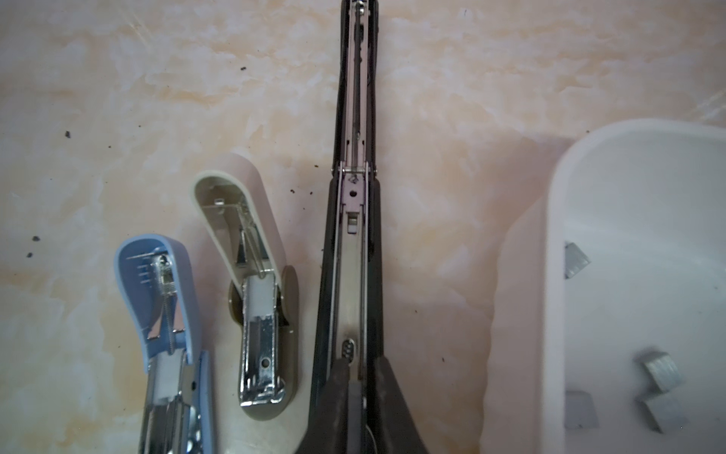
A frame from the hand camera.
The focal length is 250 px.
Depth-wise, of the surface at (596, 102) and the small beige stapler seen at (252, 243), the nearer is the small beige stapler seen at (252, 243).
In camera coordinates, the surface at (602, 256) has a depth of 14.5 centimetres.
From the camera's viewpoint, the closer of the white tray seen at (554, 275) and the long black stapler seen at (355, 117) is the white tray.
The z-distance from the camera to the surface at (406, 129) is 17.9 centimetres.
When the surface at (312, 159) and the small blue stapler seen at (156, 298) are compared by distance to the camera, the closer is the small blue stapler seen at (156, 298).
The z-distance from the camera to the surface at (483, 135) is 17.7 centimetres.
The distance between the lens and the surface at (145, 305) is 12.1 centimetres.
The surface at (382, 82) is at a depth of 19.4 centimetres.
